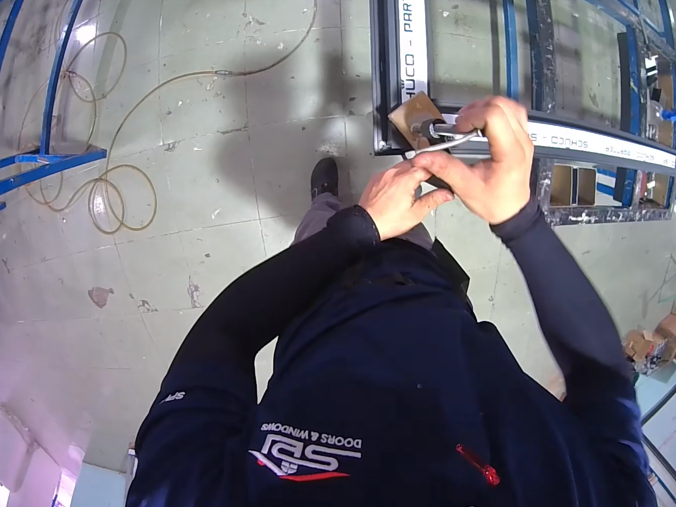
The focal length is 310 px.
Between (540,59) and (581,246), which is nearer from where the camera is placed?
(540,59)

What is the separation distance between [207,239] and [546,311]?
1.341 metres

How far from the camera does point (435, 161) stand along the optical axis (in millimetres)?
239

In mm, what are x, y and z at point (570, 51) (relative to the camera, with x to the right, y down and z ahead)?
(1270, -1183, 1089)

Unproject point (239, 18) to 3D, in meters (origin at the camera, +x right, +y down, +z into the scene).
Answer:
(-0.454, -0.976, 0.968)

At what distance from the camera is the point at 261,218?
132.5 centimetres

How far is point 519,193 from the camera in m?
0.242

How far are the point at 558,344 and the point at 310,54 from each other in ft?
4.245

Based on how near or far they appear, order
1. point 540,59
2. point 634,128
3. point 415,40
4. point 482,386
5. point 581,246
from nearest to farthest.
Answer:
point 482,386 < point 415,40 < point 540,59 < point 634,128 < point 581,246

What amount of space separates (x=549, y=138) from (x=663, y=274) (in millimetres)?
3500

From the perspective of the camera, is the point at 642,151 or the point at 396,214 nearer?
the point at 396,214

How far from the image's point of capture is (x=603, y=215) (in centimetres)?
57.5

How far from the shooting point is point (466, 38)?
107.5cm

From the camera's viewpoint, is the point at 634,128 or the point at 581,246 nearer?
the point at 634,128

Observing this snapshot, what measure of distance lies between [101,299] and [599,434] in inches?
77.26

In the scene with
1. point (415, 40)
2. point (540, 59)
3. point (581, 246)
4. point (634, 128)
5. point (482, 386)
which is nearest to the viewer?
point (482, 386)

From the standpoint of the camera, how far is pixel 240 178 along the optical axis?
4.058 feet

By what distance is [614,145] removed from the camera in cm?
43.9

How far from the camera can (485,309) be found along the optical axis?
1.666 metres

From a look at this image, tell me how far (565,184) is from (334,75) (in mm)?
970

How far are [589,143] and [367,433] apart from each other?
2.107 ft

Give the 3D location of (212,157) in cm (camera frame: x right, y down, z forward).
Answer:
(-53.8, -39.7, 118.1)

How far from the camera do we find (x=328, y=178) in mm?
1236
